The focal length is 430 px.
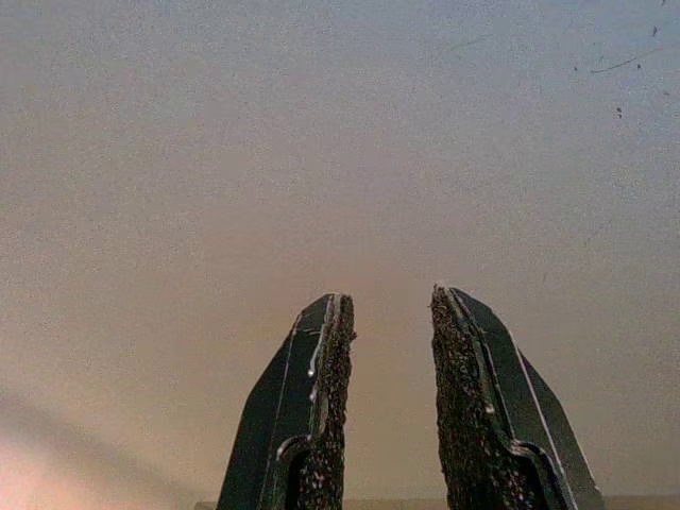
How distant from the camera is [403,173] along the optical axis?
0.665ft

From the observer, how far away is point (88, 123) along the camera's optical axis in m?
0.202

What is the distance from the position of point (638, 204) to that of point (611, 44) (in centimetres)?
8.5

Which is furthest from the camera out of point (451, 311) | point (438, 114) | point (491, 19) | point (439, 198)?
point (439, 198)

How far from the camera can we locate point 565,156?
0.616 feet

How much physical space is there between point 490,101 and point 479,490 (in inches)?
5.76

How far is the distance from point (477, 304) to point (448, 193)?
0.125 meters

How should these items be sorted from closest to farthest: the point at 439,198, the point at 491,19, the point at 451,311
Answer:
the point at 451,311, the point at 491,19, the point at 439,198

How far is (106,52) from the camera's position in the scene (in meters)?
0.177

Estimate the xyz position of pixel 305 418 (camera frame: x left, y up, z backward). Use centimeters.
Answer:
(0.6, -2.6, -6.8)

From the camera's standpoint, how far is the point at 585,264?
0.235 meters

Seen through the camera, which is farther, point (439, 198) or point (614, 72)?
point (439, 198)

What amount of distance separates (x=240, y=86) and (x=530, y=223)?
152 mm

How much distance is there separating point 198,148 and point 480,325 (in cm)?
16.8

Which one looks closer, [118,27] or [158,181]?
[118,27]

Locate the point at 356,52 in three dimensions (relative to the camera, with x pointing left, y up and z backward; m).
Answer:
(-0.005, 0.077, -0.165)

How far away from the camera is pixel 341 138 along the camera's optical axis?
0.193 meters

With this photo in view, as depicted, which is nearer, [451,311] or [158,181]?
[451,311]

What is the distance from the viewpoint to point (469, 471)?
0.247 ft

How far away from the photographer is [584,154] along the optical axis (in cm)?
18.6

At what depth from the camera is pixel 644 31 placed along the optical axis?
14.8 cm

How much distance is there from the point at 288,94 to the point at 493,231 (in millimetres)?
121

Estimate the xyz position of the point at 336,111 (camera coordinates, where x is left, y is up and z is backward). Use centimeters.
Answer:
(0.3, 6.1, -18.4)
